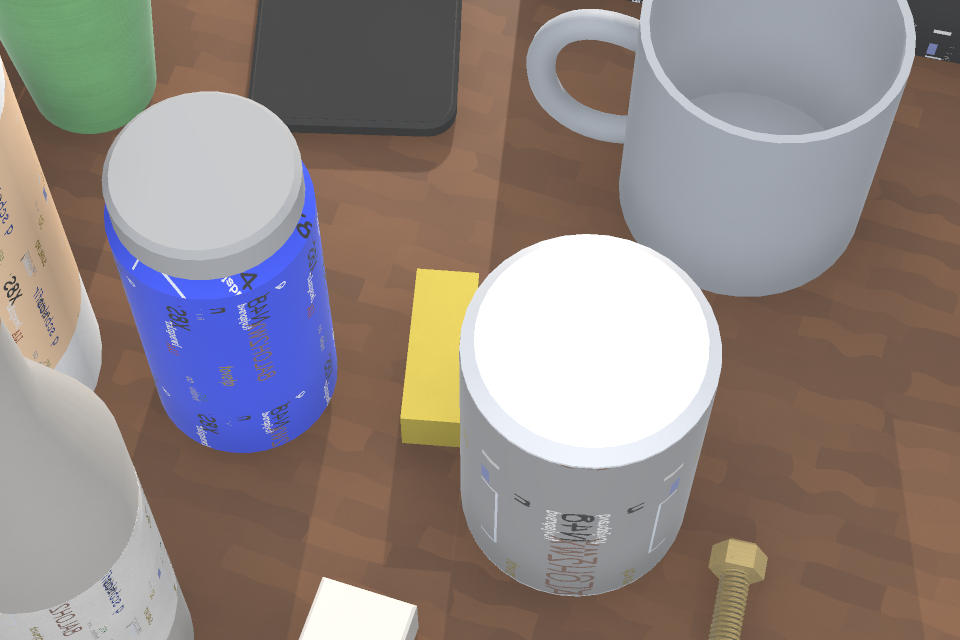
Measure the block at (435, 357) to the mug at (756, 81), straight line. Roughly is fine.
16 cm

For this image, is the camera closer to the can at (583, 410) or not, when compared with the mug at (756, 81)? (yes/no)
yes

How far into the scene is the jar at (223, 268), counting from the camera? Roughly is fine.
53 cm

